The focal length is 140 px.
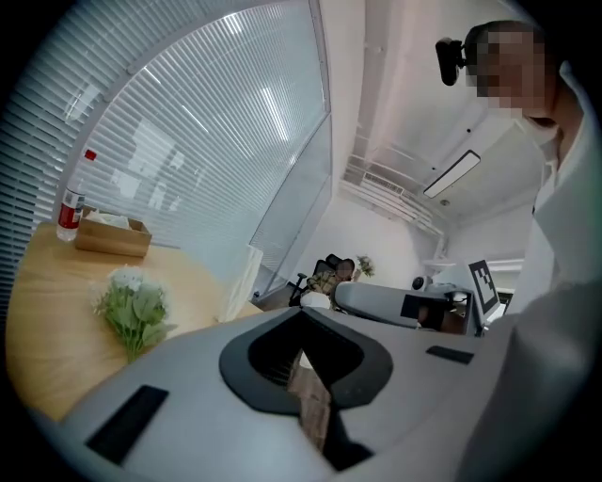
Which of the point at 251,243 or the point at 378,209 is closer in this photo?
the point at 251,243

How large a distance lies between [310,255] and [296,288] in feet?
5.807

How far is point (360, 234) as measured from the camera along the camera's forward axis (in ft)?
10.778

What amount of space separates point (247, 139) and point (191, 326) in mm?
817

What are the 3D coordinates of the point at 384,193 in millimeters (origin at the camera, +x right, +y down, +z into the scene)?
(1841, -1028, 2748)

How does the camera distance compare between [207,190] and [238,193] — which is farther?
[238,193]

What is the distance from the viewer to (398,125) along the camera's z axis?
5.460ft

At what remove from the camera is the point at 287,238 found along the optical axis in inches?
73.62

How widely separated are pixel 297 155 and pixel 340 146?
4.370 feet

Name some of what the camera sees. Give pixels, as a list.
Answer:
- flowers (134, 312)

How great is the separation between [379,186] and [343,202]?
1005 mm

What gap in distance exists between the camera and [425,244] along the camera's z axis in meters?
2.947

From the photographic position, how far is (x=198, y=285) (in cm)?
40.1

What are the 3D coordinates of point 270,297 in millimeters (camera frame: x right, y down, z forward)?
(-490, 948, 2264)

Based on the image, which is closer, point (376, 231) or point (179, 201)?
point (179, 201)

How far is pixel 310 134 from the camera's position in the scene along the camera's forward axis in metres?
1.125

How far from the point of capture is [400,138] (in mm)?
1862

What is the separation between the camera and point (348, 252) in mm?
3243
